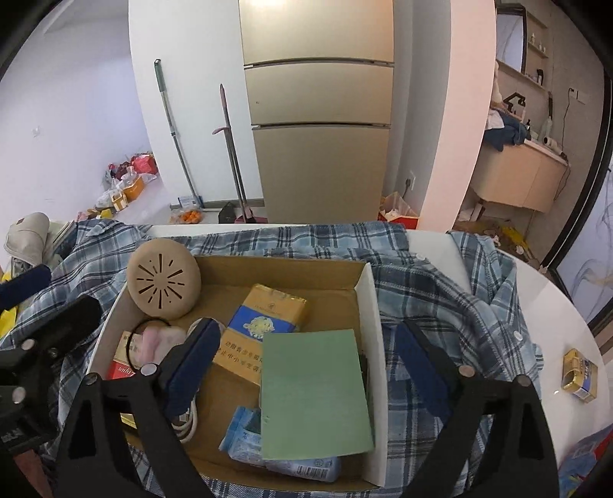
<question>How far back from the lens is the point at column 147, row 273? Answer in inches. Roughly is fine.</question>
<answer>The point at column 147, row 273 appears at a camera distance of 8 in.</answer>
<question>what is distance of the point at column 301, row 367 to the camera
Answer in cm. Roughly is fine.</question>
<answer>The distance from the camera to the point at column 301, row 367 is 15 cm.</answer>
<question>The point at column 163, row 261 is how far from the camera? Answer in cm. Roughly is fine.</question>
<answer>In this image, the depth of the point at column 163, row 261 is roughly 19 cm.</answer>
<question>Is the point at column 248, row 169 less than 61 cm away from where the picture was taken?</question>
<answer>No</answer>
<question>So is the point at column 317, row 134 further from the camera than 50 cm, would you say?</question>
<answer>Yes</answer>
